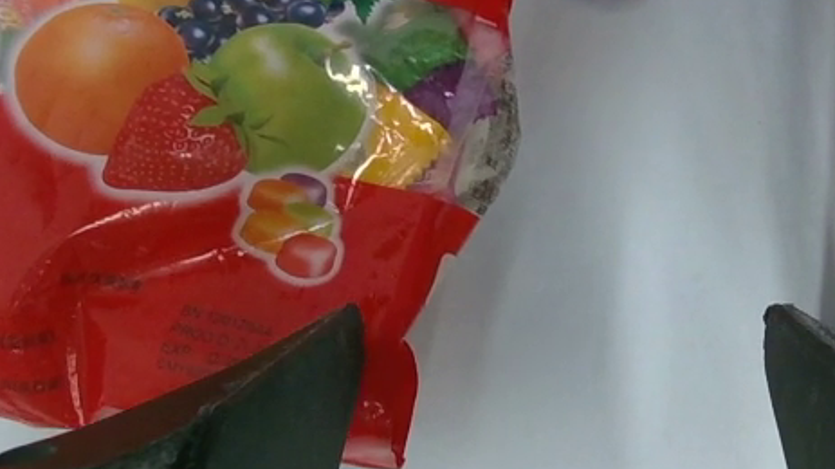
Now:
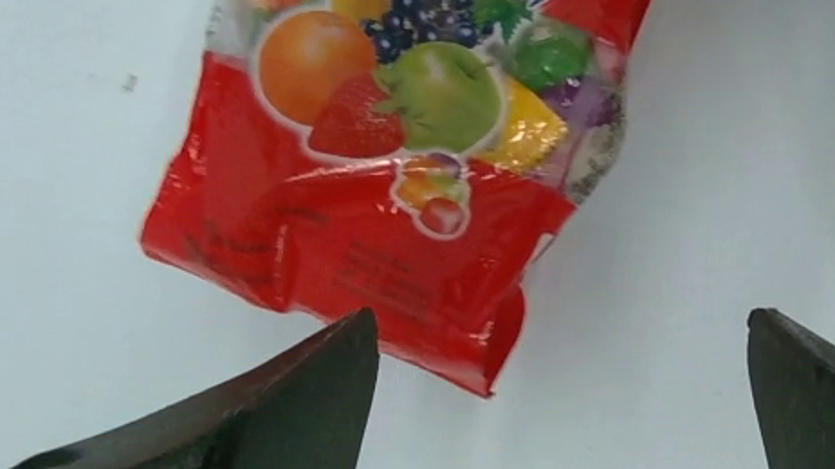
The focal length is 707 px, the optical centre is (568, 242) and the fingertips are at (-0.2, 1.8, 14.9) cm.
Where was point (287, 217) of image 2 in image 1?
[81, 287]
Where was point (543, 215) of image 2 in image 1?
[440, 232]
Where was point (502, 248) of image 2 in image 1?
[393, 281]
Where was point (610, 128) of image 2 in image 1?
[506, 121]
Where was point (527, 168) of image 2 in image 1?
[411, 180]
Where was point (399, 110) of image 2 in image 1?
[231, 120]
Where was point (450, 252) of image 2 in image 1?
[324, 298]
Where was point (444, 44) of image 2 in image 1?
[280, 25]
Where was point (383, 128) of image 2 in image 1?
[212, 148]
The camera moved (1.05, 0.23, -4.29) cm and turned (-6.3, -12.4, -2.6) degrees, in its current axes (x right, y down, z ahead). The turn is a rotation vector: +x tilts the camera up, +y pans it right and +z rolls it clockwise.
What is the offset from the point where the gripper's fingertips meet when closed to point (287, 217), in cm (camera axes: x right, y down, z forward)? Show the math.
In image 1: (81, 287)
Lens distortion: too large to triangulate
Estimated depth: about 21.0 cm
Right of the camera = (x - centre x) * depth / focal length = (287 - 568) * 21.0 / 707 = -8.3 cm
Down from the camera = (y - centre y) * depth / focal length = (217 - 242) * 21.0 / 707 = -0.7 cm
From the fingertips = (right, down, depth) - fingertips = (-8.3, -0.7, 21.0) - (-0.2, 1.8, 14.9) = (-8.1, -2.5, 6.1) cm
Between the fingers? no
